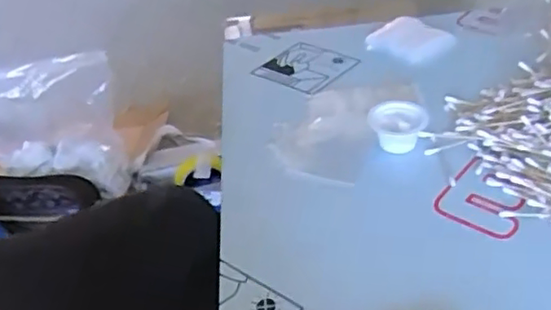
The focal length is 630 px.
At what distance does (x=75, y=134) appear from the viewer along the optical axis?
115.1cm

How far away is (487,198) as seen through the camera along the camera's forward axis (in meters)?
0.510

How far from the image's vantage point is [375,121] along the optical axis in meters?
0.584

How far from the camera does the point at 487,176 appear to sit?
0.524 metres

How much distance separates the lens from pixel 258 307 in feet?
1.493

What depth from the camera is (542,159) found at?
50.6cm

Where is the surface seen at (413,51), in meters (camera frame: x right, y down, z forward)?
(0.161, -0.120, 0.719)

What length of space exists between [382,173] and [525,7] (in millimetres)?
321

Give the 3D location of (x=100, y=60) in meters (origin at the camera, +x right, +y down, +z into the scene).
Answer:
(-0.278, -0.151, 1.032)

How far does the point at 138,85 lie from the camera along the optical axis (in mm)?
1530

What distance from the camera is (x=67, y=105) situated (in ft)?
3.638

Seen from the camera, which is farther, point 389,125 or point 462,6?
point 462,6

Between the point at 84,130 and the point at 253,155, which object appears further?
the point at 84,130

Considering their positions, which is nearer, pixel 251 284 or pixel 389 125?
pixel 251 284

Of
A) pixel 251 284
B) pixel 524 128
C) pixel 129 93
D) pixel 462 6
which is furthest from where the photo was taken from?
pixel 129 93

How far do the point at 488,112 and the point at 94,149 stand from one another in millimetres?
751

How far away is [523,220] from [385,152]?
0.142m

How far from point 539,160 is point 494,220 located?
0.067 meters

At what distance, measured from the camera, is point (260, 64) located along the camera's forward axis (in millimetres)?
740

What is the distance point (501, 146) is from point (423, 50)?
216mm

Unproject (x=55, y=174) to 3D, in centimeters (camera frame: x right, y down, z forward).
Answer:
(-38.0, 3.2, 113.2)

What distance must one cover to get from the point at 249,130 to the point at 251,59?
16.2cm

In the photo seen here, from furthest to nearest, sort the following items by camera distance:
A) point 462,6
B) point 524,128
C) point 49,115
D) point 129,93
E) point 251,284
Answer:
point 129,93, point 49,115, point 462,6, point 524,128, point 251,284
